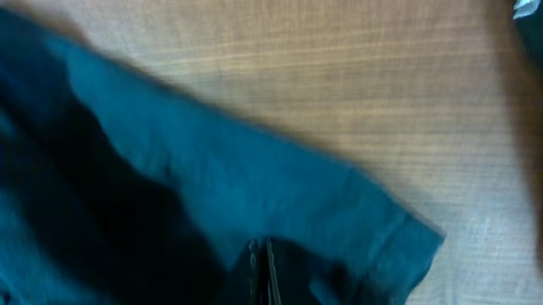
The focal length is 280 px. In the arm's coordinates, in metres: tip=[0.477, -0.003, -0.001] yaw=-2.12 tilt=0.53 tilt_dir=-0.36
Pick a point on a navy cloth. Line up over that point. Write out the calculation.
Navy cloth: pixel (146, 182)
Where the gripper would land: (271, 245)
Gap right in the image ≈ -0.055 m
Gap up in the image ≈ 0.023 m
Image right, in the arm's axes = (cos(yaw), sin(yaw)) = (cos(-2.12), sin(-2.12)) = (-0.522, -0.853)
Image up, in the arm's axes = (-sin(yaw), cos(yaw)) = (0.853, -0.522)
Move = gap right * image right + gap up * image up = -0.055 * (-0.522, -0.853) + 0.023 * (0.853, -0.522) = (0.048, 0.035) m
Target = tip + move = (0.477, -0.003) + (0.048, 0.035) = (0.525, 0.032) m
Distance to move = sqrt(0.048^2 + 0.035^2) = 0.059 m
Lined up before the move (within 0.02 m)? 0.059 >= 0.02, so no
